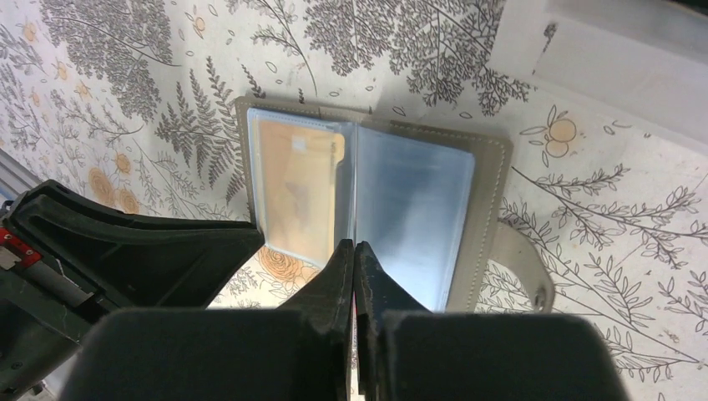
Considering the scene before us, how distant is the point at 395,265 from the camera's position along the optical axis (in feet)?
0.68

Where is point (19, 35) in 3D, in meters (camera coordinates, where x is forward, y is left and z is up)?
(0.318, 0.300, 0.150)

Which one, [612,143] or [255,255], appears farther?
[255,255]

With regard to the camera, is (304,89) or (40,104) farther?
(40,104)

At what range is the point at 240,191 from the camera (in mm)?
255

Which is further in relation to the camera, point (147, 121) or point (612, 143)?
point (147, 121)

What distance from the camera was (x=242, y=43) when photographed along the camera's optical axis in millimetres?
210

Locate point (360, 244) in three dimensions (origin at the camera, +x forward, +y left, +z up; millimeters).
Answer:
(141, -1, -15)

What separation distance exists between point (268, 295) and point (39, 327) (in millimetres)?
138

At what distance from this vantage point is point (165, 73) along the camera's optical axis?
249 millimetres

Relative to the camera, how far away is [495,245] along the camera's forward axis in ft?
0.59

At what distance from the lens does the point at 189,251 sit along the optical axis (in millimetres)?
213

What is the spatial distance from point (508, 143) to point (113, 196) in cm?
35.0

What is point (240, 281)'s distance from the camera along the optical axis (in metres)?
0.29

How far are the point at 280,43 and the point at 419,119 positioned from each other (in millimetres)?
89

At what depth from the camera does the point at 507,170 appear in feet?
0.55

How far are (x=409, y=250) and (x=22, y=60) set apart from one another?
0.40 metres

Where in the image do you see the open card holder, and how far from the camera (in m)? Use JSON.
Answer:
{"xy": [493, 167], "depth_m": 0.169}
